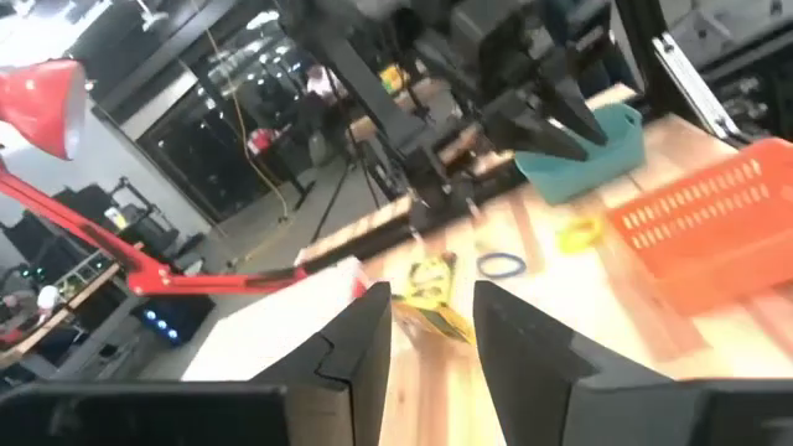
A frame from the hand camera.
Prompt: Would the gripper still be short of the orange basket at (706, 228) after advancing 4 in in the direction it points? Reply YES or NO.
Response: YES.

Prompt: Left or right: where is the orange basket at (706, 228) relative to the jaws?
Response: That's right.

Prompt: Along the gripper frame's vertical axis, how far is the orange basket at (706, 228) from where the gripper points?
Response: You'd move 2.9 in down.

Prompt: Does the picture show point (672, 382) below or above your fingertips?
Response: Point (672, 382) appears below the fingertips in the picture.

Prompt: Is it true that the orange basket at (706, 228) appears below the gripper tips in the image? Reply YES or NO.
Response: NO.

